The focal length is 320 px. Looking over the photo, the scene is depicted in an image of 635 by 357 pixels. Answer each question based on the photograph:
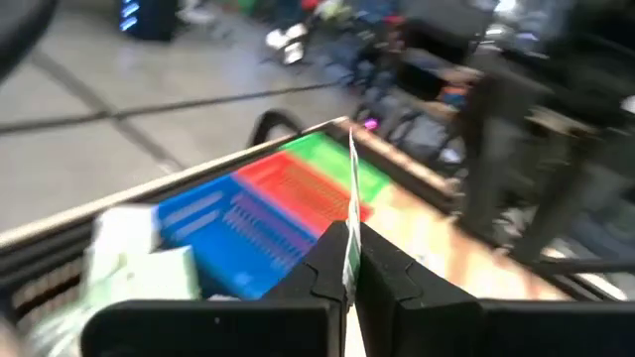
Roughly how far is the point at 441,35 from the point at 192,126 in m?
2.260

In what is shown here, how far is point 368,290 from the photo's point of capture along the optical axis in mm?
79

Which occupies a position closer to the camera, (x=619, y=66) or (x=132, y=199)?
(x=619, y=66)

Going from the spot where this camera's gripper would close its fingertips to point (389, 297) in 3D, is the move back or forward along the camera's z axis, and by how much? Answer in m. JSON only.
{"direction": "back", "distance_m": 0.046}

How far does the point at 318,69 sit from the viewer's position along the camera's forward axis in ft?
15.129

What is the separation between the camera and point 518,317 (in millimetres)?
35

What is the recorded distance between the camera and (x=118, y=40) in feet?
9.225

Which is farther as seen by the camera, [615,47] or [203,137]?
[203,137]

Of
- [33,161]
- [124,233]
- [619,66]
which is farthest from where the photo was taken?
[33,161]

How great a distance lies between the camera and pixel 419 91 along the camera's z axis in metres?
0.199

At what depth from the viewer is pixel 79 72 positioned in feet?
7.056

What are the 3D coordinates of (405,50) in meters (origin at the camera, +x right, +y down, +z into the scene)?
(0.047, -0.073, 0.177)

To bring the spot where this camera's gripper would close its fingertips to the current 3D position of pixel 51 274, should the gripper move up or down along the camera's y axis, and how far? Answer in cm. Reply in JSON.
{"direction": "down", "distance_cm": 4.2}

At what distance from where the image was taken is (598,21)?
15.0 centimetres

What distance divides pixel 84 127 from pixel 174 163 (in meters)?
0.511

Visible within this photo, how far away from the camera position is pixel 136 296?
22.0cm

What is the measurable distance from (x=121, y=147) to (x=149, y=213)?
1758 mm

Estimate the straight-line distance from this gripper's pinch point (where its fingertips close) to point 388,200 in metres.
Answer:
0.499

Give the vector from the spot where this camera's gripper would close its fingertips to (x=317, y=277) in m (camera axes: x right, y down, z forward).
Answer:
(-0.010, 0.001, -0.043)

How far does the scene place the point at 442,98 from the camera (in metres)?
0.207

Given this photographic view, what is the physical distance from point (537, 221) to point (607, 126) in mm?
57

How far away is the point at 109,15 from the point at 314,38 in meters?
2.316

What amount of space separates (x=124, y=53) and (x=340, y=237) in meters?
3.251

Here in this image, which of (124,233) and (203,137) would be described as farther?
(203,137)

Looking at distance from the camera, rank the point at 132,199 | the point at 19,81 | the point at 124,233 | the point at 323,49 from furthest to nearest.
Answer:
the point at 323,49, the point at 19,81, the point at 132,199, the point at 124,233

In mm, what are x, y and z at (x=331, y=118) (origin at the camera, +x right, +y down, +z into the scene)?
(128, -655, 3350)

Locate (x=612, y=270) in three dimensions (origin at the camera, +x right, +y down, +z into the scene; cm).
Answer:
(49.7, 15.1, 53.9)
